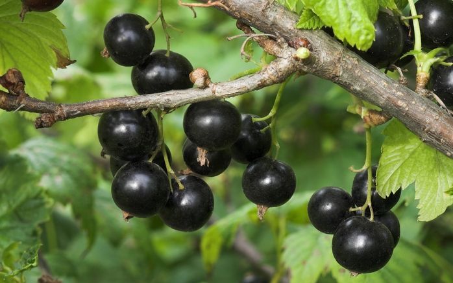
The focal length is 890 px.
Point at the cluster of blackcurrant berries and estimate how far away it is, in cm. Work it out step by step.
Location: (199, 146)
Edges: (104, 31), (265, 208)
Size in pixels = √((265 − 104)² + (208 − 31)²) = 239 px
Physical size ≈ 4.3 cm
Distance = focal length × physical size / size in pixels = 890 × 4.3 / 239 = 16.0 cm
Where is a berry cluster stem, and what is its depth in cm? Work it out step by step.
Location: (274, 116)
Edges: (274, 157), (289, 76)
Size in pixels = √((289 − 274)² + (157 − 76)²) = 82 px
Physical size ≈ 1.5 cm
Distance = focal length × physical size / size in pixels = 890 × 1.5 / 82 = 16.3 cm
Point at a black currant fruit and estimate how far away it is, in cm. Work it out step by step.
Location: (362, 245)
Edges: (332, 239), (392, 250)
Size in pixels = √((392 − 332)² + (250 − 239)²) = 61 px
Physical size ≈ 1.1 cm
Distance = focal length × physical size / size in pixels = 890 × 1.1 / 61 = 16.0 cm
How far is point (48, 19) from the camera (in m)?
0.172
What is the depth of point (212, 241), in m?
0.249
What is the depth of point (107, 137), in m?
0.156
